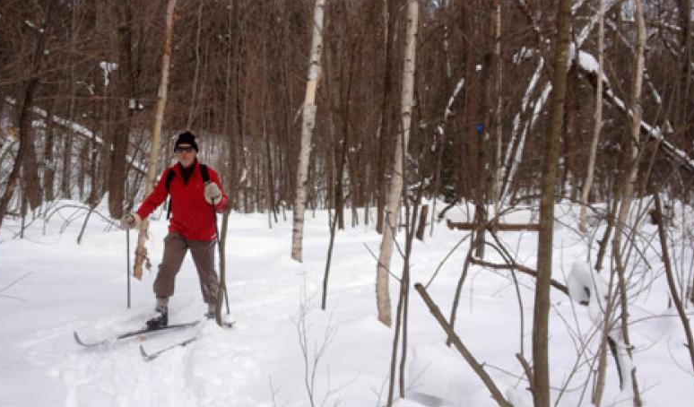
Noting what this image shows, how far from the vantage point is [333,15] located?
11267 mm

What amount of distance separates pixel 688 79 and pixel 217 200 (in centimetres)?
371

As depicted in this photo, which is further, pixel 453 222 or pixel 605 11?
pixel 453 222

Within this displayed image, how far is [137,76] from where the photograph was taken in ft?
42.2

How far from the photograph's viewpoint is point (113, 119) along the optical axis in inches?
490

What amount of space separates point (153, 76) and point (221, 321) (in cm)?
1109

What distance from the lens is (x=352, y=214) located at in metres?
13.1

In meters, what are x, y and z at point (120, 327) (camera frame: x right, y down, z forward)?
(-2.24, 1.23, 5.04)

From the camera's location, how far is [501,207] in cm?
940

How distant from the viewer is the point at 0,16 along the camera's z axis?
6.73 metres

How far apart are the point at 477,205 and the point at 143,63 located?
488 inches

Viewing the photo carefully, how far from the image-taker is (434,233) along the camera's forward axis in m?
11.5

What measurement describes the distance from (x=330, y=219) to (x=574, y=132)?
5340 mm

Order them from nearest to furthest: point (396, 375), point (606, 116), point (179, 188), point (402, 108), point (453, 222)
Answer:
point (396, 375), point (402, 108), point (179, 188), point (453, 222), point (606, 116)

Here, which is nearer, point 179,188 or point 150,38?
point 179,188

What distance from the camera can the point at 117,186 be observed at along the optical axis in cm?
1205

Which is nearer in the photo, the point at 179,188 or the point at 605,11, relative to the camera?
the point at 179,188

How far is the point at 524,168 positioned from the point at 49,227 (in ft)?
30.6

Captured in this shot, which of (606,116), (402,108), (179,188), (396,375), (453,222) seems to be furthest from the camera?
(606,116)

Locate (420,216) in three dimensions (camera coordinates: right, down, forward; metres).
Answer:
(1.38, 0.25, 10.04)

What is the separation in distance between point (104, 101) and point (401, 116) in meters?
11.1

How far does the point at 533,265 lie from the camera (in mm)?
7991

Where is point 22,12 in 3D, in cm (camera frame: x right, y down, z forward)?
(-491, -290, 762)
